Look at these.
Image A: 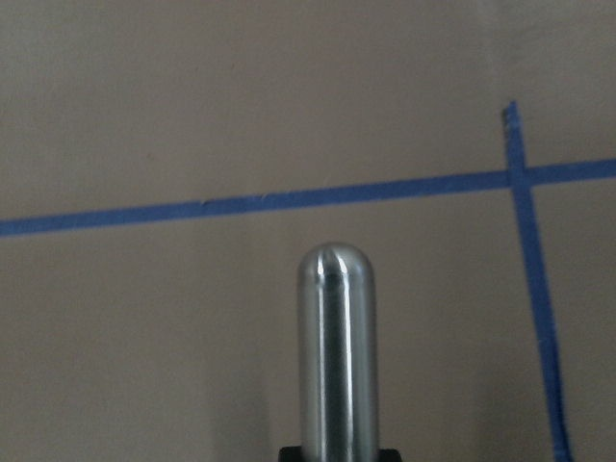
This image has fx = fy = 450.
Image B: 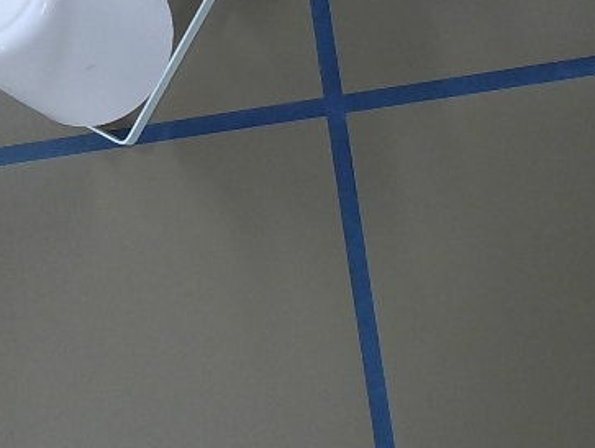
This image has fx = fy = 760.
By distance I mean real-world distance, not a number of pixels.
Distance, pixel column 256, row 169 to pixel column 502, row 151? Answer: From pixel column 256, row 169 to pixel column 502, row 151 it is 12.9 cm.
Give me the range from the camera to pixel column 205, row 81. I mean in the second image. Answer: From the lens, pixel column 205, row 81 is about 40.6 cm away.
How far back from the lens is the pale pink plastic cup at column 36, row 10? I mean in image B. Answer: The picture puts the pale pink plastic cup at column 36, row 10 at a depth of 24.5 cm.
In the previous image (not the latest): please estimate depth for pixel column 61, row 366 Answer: The depth of pixel column 61, row 366 is 23.1 cm.
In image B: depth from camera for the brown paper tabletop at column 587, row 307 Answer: The camera sees the brown paper tabletop at column 587, row 307 at a depth of 39.7 cm.
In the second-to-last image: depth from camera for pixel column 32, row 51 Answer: The depth of pixel column 32, row 51 is 24.2 cm.
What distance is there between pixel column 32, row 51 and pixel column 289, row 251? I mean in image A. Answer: Pixel column 32, row 51 and pixel column 289, row 251 are 17.9 cm apart.
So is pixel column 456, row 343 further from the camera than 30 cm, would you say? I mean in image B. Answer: Yes
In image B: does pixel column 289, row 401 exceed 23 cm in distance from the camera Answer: Yes
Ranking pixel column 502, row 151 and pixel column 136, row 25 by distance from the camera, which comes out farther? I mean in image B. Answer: Between pixel column 502, row 151 and pixel column 136, row 25, the object deeper in the scene is pixel column 502, row 151.
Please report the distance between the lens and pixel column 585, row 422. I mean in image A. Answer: Measured from the camera, pixel column 585, row 422 is 20.4 cm away.
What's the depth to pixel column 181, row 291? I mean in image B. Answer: The range from the camera to pixel column 181, row 291 is 41.2 cm.
